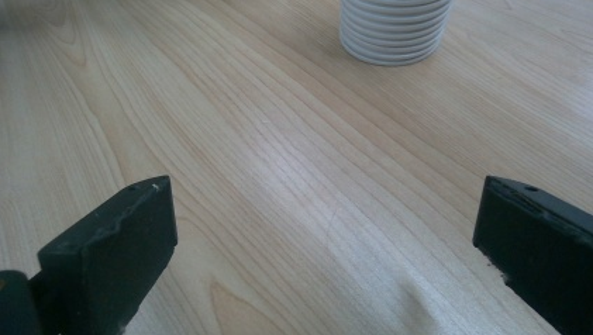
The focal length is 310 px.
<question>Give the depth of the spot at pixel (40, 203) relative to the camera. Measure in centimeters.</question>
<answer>17.0</answer>
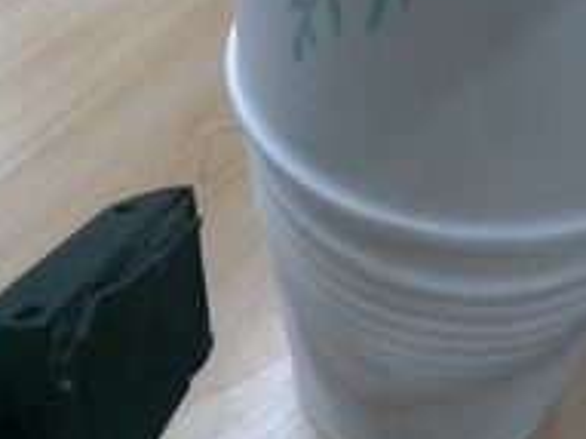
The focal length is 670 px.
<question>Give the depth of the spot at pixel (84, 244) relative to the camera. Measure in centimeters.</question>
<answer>8.9</answer>
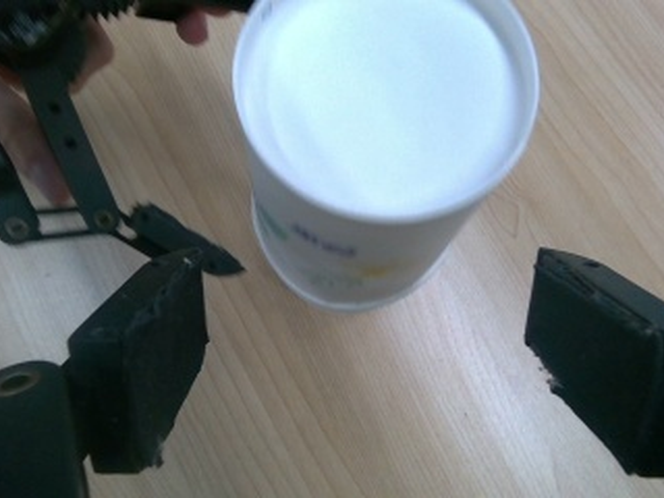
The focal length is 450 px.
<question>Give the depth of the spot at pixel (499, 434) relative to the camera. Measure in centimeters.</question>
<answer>24.4</answer>
